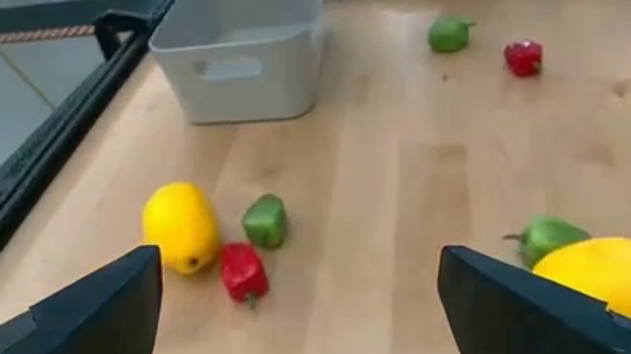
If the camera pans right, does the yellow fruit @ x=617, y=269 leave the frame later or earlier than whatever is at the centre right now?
later
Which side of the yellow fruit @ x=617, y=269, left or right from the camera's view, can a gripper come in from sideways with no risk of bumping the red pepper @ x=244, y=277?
right
